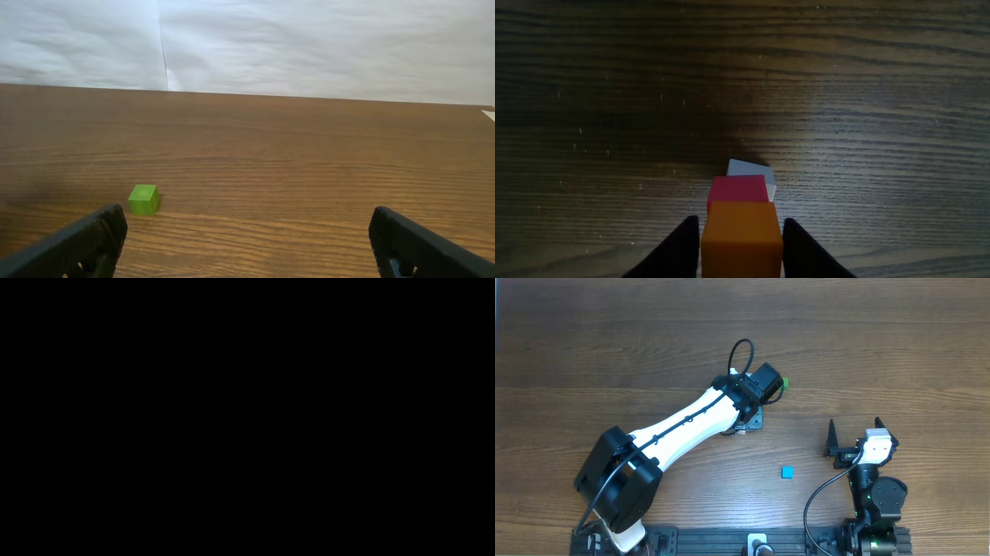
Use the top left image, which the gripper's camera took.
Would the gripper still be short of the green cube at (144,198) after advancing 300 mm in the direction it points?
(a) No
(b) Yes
(a) No
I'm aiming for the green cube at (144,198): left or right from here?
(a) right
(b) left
(b) left
